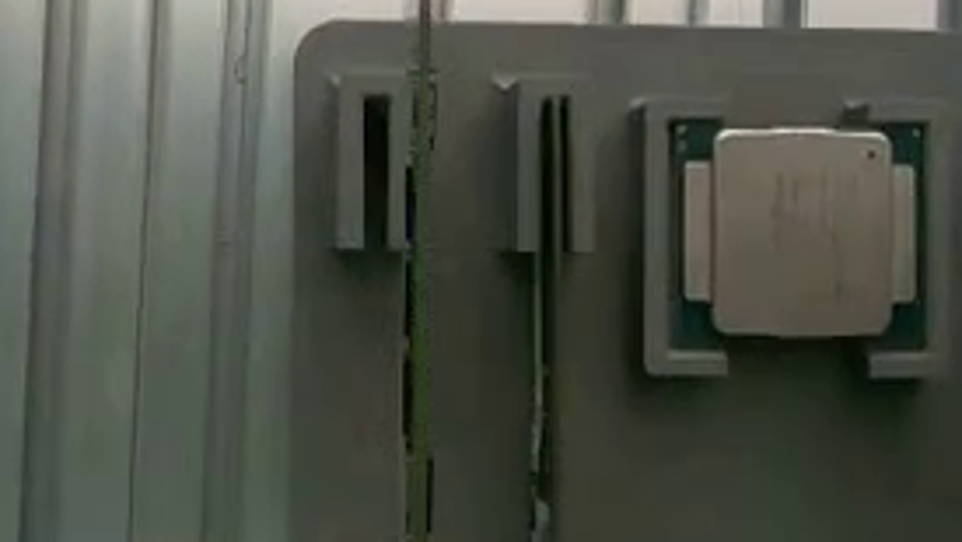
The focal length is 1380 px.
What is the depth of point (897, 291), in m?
0.287
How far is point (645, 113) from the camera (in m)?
0.289
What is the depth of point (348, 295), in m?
0.296
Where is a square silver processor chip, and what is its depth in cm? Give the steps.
Position in the image: (806, 197)
Edges: (804, 131), (804, 337)
Apparent span = 337 - 131 = 206 px
True span ≈ 4.3 cm
Distance = focal length × true span / apparent span = 1380 × 4.3 / 206 = 28.8 cm
